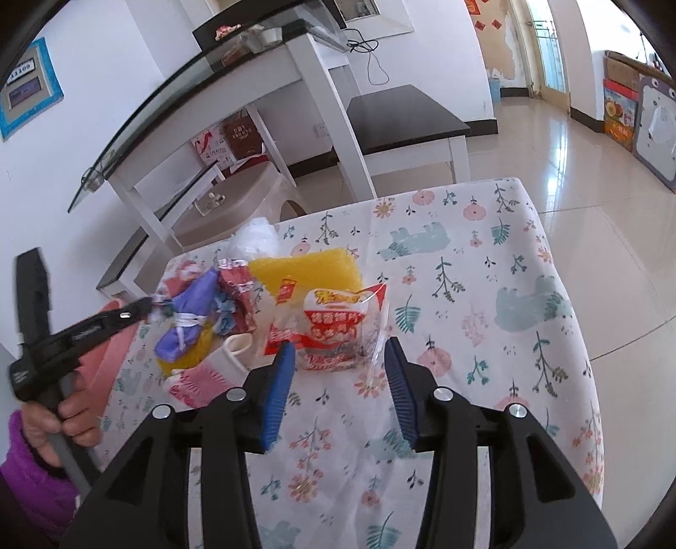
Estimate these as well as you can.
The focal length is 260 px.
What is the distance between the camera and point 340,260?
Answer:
Roughly 6.9 in
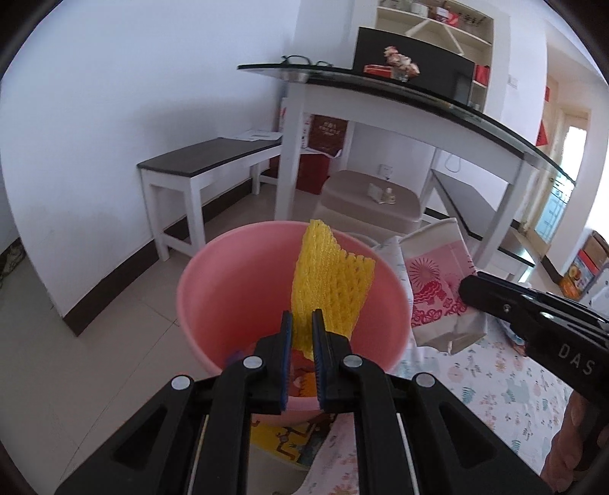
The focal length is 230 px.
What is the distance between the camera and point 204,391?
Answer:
Roughly 2.7 in
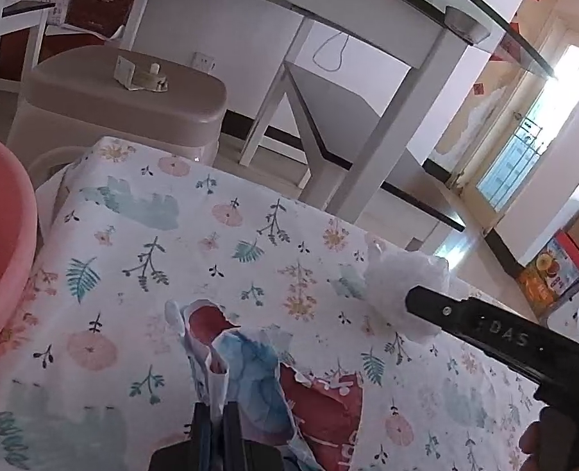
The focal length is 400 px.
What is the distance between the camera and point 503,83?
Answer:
Roughly 109.5 in
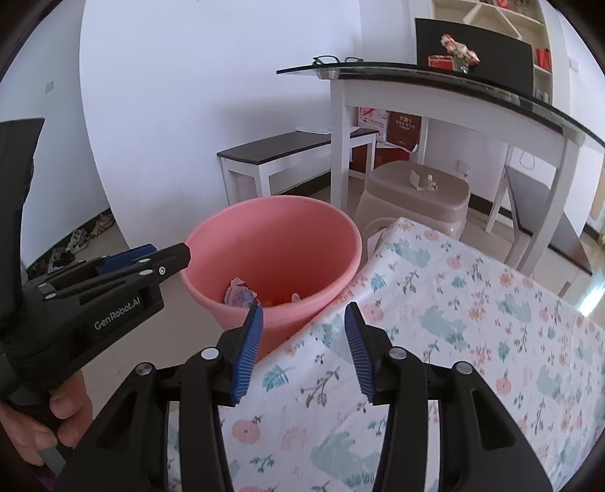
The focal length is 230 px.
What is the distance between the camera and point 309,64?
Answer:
Roughly 40.7 in
